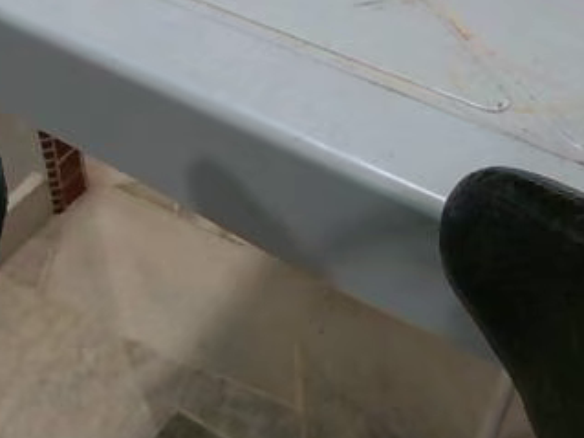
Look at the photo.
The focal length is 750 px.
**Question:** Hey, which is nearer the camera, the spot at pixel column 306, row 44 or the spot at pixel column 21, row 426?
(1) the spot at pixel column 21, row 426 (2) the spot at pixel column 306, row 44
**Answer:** 2

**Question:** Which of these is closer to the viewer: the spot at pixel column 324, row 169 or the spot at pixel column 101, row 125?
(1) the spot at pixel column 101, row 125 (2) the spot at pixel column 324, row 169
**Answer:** 2

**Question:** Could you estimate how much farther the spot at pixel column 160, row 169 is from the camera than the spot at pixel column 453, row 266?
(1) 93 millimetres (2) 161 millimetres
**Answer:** 1

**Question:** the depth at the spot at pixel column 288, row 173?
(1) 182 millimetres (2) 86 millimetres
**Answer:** 1

